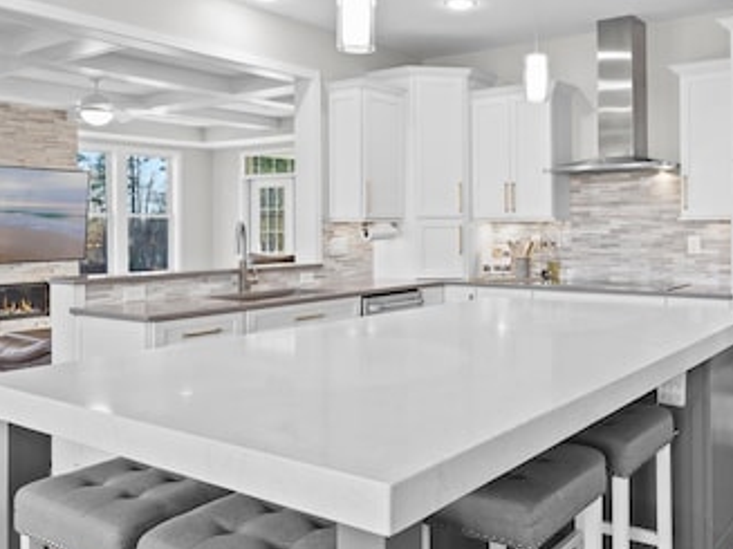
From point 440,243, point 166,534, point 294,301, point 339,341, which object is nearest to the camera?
point 166,534

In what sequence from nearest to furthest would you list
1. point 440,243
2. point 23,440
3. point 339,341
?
point 23,440 → point 339,341 → point 440,243

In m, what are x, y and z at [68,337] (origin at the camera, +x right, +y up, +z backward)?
(-1.47, -0.30, -4.05)

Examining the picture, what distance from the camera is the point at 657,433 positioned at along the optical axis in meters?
2.11

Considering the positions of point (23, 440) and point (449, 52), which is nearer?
point (23, 440)

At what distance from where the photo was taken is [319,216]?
532 centimetres

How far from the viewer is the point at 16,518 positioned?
1732 millimetres

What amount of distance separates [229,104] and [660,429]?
632 cm

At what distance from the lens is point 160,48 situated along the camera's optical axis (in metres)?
4.32

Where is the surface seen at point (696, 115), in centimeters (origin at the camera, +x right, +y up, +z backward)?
(204, 98, -441)

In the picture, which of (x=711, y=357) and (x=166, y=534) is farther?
(x=711, y=357)

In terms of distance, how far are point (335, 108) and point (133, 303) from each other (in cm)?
196

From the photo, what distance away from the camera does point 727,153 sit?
4294mm

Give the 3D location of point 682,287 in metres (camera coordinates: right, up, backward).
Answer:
(1.98, -0.08, -4.56)

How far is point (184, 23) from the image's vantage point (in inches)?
173

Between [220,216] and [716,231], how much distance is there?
776 cm

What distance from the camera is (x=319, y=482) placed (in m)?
1.13

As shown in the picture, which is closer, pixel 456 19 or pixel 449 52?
pixel 456 19

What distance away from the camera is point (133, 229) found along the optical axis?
406 inches

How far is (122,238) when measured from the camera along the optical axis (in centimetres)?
1011

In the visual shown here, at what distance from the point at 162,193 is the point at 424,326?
870cm

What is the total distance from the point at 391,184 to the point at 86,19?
2236mm

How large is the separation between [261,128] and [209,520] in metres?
8.46
